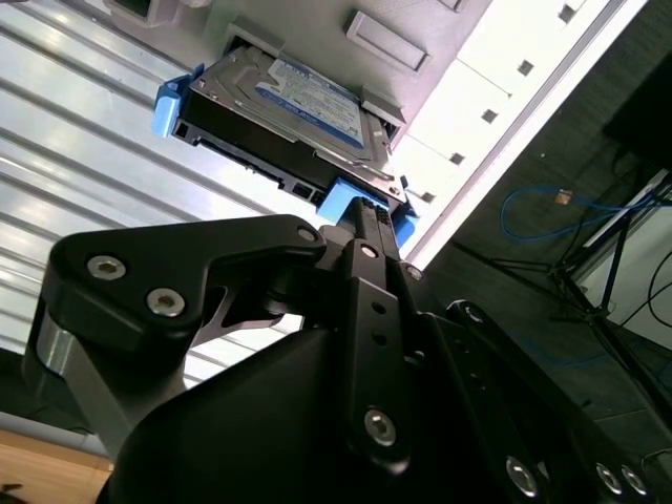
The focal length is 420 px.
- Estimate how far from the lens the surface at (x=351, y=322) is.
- 0.087m.
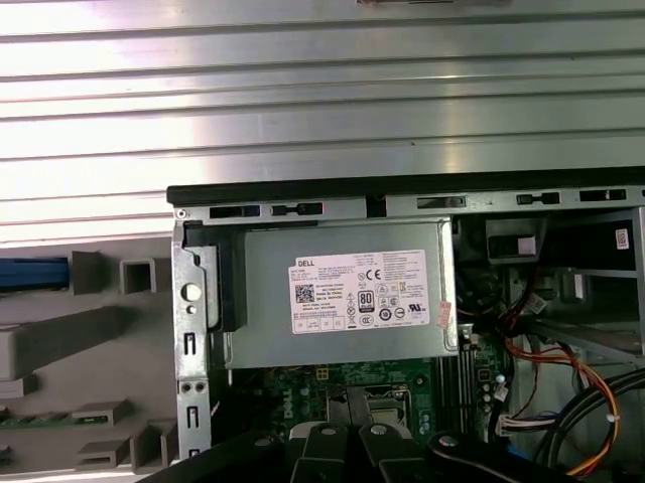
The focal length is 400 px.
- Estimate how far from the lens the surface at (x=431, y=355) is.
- 0.223m.
